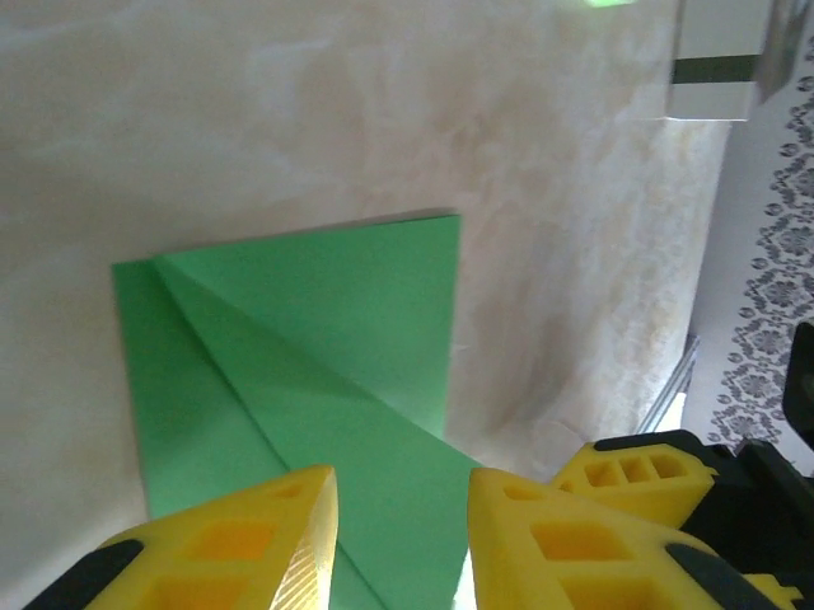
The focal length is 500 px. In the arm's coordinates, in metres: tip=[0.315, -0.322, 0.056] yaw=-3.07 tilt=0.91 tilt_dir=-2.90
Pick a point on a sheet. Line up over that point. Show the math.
Sheet: pixel (319, 345)
Where the gripper would land: (276, 425)
Error right in the image ≈ 0.015 m
Error up in the image ≈ 0.016 m
Image right, in the arm's axes = (cos(yaw), sin(yaw)) = (cos(-3.07), sin(-3.07)) = (-0.997, -0.072)
Image up, in the arm's axes = (-sin(yaw), cos(yaw)) = (0.072, -0.997)
Move = error right * image right + error up * image up = 0.015 * (-0.997, -0.072) + 0.016 * (0.072, -0.997) = (-0.014, -0.017) m
New position = tip + move = (0.315, -0.322) + (-0.014, -0.017) = (0.301, -0.339) m
Distance to move = sqrt((-0.014)^2 + (-0.017)^2) = 0.022 m
Lined up to begin with (within 0.02 m)? 0.022 >= 0.02, so no
